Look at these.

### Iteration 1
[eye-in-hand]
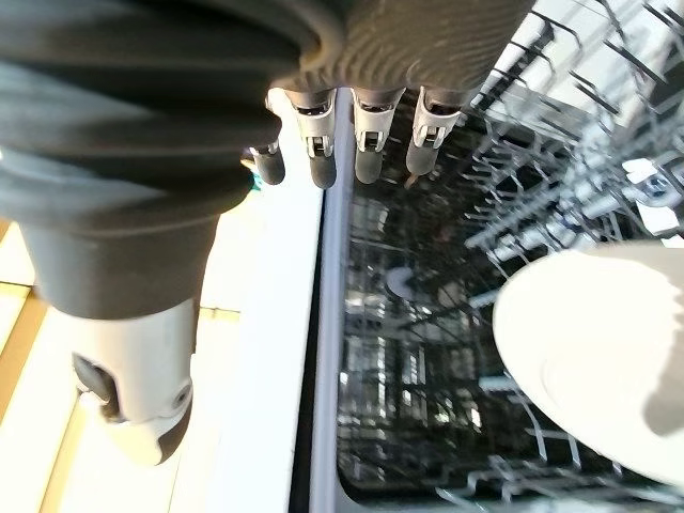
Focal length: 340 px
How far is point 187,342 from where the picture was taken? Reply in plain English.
Estimated at 2.8 inches.
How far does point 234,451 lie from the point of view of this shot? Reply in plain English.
It's 7.7 inches away.
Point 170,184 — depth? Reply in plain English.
Looks like 2.1 inches.
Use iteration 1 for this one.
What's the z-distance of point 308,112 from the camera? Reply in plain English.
Approximately 4.9 inches.
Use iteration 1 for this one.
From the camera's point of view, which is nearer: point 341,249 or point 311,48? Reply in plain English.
I'd say point 311,48.

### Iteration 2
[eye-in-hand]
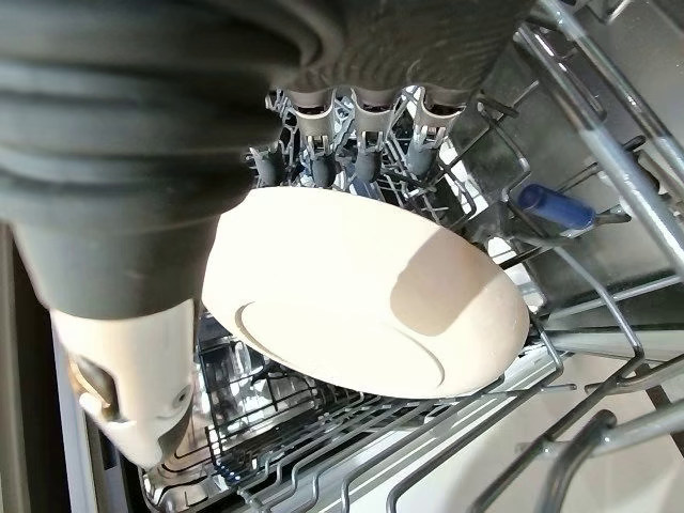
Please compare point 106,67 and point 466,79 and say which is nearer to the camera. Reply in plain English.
That would be point 106,67.
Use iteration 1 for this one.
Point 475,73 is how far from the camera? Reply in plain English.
About 3.2 inches.
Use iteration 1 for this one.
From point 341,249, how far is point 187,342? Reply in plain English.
Roughly 6.9 inches in a straight line.
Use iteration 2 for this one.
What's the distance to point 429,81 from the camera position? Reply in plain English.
Point 429,81 sits about 3.1 inches away.
